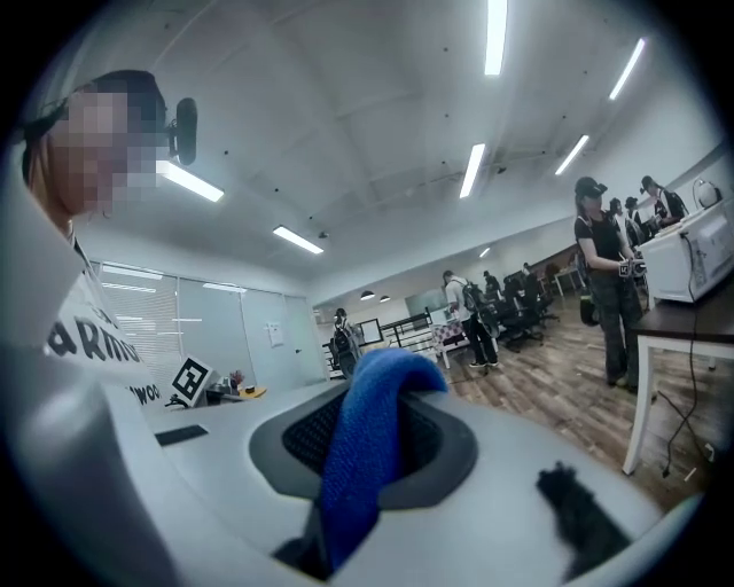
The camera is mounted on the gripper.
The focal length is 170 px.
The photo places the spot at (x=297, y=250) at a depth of 4.11 meters.
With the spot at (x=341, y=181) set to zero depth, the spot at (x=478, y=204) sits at 0.87 meters.
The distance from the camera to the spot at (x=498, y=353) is 2.41 meters.
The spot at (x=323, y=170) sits 2.49 meters from the camera.
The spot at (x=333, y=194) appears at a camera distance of 3.05 meters.
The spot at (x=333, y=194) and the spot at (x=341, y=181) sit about 0.32 meters from each other.
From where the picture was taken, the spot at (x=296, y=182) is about 2.53 meters away.
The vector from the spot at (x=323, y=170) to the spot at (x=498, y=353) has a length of 4.23 meters.
